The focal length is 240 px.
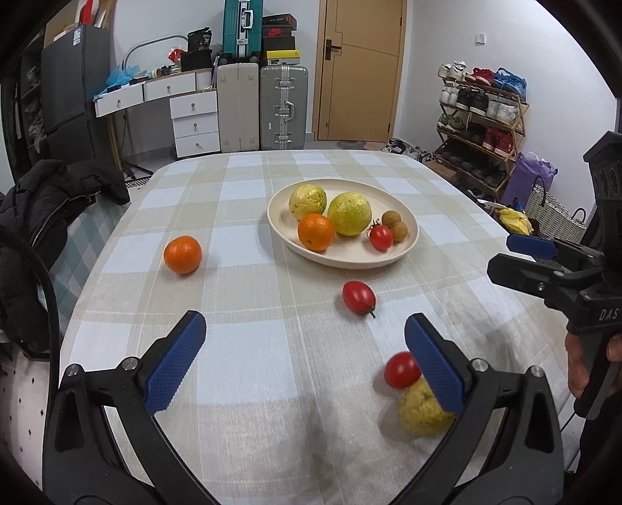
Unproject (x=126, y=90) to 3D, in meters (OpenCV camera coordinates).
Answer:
(-1.478, -1.276, 1.247)

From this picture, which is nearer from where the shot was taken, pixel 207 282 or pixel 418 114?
pixel 207 282

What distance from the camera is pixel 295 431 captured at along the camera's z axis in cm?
13.1

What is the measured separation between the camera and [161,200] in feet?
1.16

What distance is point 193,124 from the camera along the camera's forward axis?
1.68 meters

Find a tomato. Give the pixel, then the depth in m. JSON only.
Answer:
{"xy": [380, 237], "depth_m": 0.270}

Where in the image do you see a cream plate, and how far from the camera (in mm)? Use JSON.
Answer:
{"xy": [404, 251], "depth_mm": 260}

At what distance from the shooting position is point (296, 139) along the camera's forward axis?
6.739ft

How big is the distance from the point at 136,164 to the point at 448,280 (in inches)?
113.37

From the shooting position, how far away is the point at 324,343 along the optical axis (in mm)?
190

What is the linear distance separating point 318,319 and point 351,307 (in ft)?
0.10

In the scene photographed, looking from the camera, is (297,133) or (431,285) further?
(297,133)

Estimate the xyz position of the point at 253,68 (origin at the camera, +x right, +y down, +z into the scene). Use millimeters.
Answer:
(-418, -1435, 1535)

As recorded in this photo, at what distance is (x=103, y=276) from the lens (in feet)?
0.71

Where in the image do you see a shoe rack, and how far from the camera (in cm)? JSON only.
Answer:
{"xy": [482, 128], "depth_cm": 133.4}

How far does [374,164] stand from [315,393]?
54.4 cm

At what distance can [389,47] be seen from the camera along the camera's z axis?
2.26m

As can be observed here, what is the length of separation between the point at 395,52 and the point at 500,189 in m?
2.48

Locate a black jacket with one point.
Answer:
[47,202]

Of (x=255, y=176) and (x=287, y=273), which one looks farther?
(x=255, y=176)

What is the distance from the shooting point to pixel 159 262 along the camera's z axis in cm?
24.7

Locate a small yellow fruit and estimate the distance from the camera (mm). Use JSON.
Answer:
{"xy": [422, 412], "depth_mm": 116}
